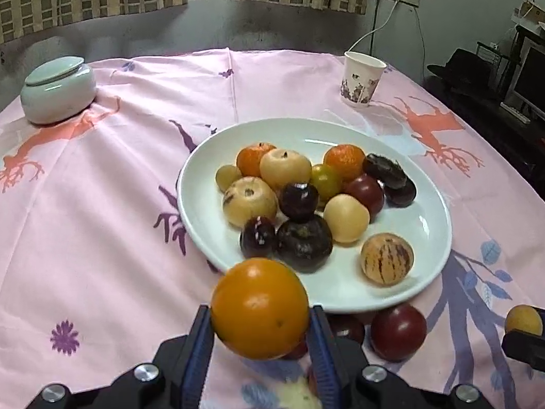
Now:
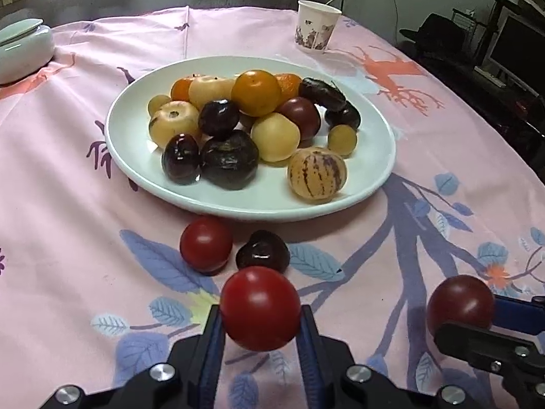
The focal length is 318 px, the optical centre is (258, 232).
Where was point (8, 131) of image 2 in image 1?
[59, 185]
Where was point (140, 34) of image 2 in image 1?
[184, 79]
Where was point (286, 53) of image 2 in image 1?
[334, 108]
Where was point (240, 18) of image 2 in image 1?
[282, 63]
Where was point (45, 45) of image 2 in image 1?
[87, 86]
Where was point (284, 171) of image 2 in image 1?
[354, 251]
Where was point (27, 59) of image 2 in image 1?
[69, 100]
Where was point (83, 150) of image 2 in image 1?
[150, 218]
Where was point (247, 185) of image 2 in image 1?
[321, 267]
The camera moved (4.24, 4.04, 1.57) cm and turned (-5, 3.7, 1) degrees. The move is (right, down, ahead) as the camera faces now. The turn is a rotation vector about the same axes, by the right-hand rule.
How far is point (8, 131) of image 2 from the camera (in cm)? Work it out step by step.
In image 1: (59, 185)
Lens distortion: too large to triangulate
Estimated depth: about 26.7 cm
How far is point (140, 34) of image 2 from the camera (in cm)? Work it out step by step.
In image 1: (184, 79)
Lens distortion: too large to triangulate
Estimated depth: about 46.0 cm
